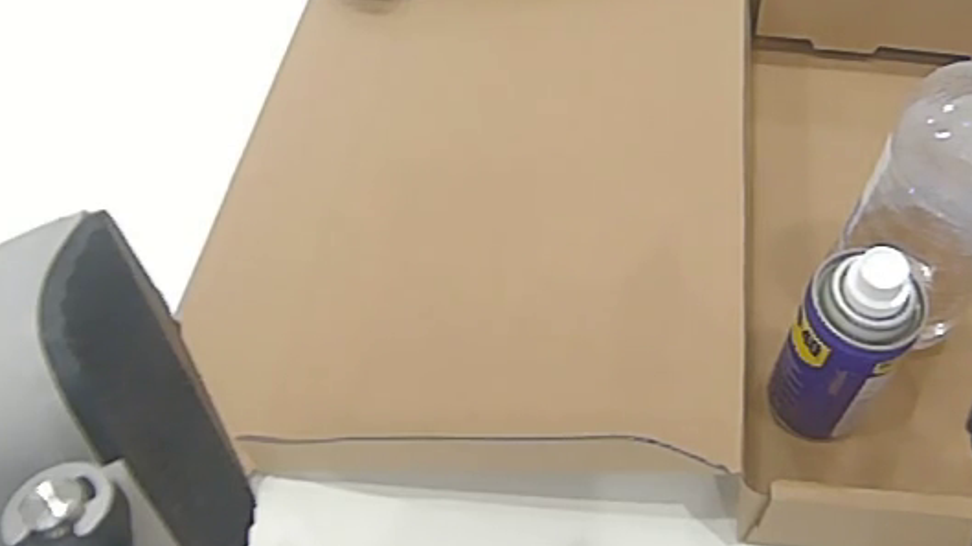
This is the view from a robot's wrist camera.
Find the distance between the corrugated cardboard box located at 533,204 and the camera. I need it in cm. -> Roughly 42.2 cm
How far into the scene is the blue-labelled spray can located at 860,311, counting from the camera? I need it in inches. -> Roughly 12.5 in
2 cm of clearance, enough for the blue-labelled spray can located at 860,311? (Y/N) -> N
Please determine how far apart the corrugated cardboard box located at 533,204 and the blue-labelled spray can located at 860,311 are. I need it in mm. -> Roughly 166 mm
